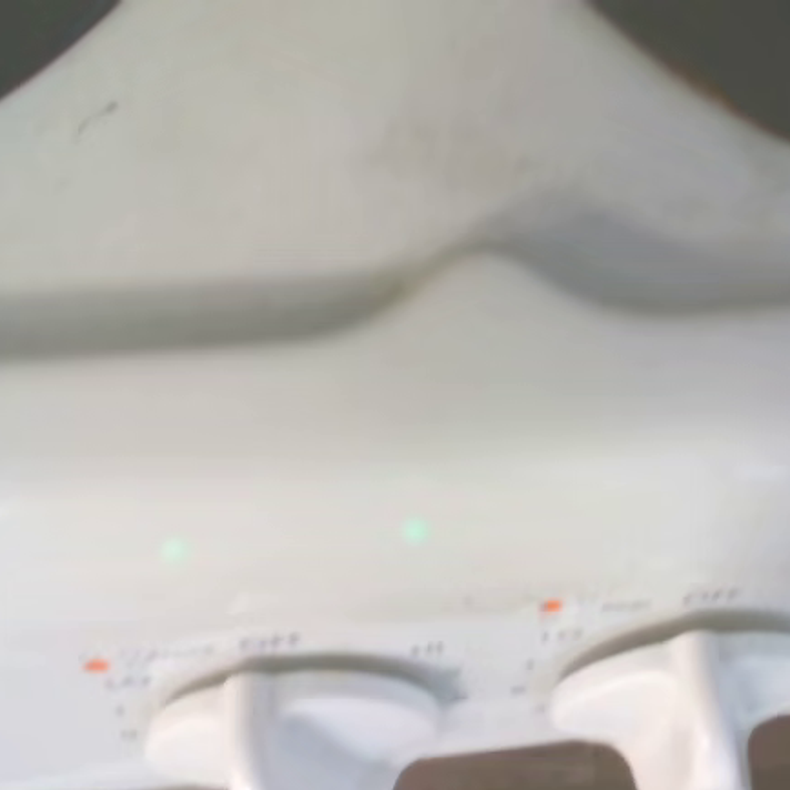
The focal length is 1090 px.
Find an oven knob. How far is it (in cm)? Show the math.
Position in the image: (306, 747)
Endpoints: (162, 771), (399, 771)
Size in pixels = 399 - 162 = 237 px
Real size ~ 4.2 cm
Distance from the camera = focal length * real size / size in pixels = 1090 * 4.2 / 237 = 19.3 cm
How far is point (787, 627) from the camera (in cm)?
18.9
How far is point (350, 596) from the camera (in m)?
0.160
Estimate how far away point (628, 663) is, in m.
0.182
